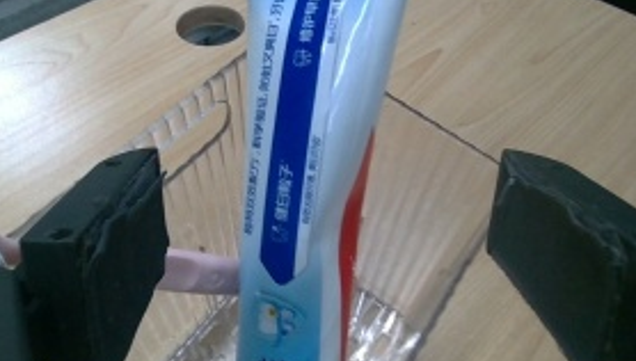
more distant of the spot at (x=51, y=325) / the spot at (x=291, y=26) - the spot at (x=291, y=26)
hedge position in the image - not found
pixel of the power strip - power strip not visible
